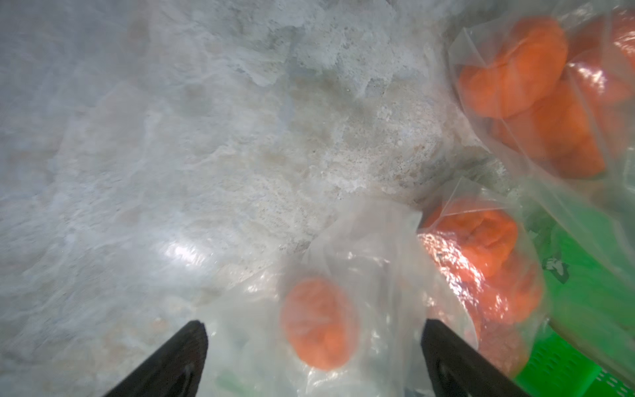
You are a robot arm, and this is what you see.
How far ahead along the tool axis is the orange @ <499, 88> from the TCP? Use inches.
5 inches along the approach axis.
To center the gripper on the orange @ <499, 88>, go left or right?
Pretty sure it's right.
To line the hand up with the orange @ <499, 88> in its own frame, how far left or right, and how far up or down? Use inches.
You'd move 6 inches right and 3 inches up.
